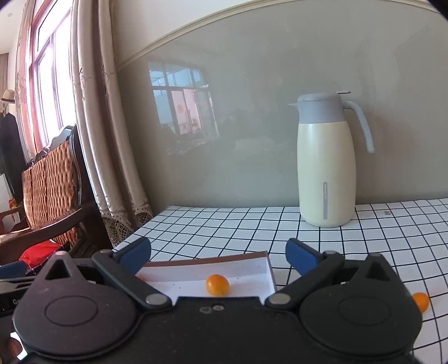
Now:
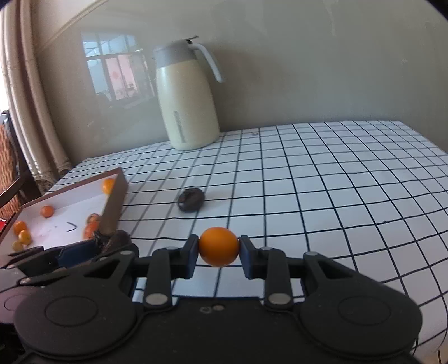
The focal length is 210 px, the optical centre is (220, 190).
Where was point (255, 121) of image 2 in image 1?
[381, 196]
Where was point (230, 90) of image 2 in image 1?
[364, 158]
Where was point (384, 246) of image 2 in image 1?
out of view
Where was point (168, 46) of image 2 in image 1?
[322, 98]
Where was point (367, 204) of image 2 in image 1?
out of view
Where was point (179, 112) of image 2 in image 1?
[328, 184]
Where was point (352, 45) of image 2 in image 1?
out of view
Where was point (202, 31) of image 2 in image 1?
[340, 84]
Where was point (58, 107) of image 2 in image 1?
[141, 138]
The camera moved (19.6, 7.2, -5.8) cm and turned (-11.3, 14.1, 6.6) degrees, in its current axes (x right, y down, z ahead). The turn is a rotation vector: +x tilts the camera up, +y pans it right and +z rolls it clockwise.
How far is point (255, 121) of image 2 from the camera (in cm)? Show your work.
Same point in image 1: (381, 196)
Lens distortion: too large to triangulate
Depth ≈ 55.1 cm
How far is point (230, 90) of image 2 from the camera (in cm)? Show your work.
Same point in image 1: (364, 158)
Lens distortion: too large to triangulate
Depth ≈ 51.0 cm
